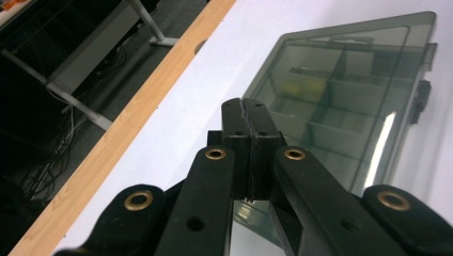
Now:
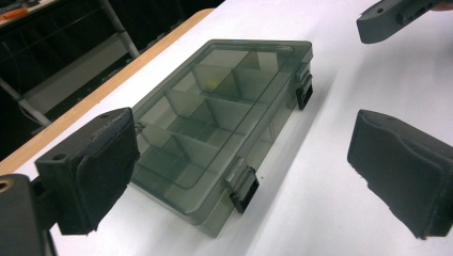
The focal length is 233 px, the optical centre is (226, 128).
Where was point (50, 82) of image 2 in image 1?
[71, 61]
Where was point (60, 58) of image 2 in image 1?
[74, 33]
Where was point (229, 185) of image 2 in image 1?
hidden
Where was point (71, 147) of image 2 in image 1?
on the gripper
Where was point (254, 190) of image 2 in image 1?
hidden
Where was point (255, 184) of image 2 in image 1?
hidden
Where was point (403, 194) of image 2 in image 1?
on the gripper
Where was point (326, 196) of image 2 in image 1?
out of view
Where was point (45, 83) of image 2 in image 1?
[66, 63]
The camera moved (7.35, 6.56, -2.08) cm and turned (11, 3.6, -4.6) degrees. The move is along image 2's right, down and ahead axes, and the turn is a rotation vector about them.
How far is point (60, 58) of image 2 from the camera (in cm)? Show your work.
Match in image 1: (74, 33)
Lens distortion: small
Corrected for the turn = (74, 33) rotated by (-11, -3.6, 4.6) degrees = (69, 67)
Shift in x = 69 − 60 = 9 px, too small to triangulate
Depth by eye ≈ 151.0 cm
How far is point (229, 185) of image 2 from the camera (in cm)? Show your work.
Match in image 1: hidden, so can't triangulate
Depth by eye ≈ 15.1 cm
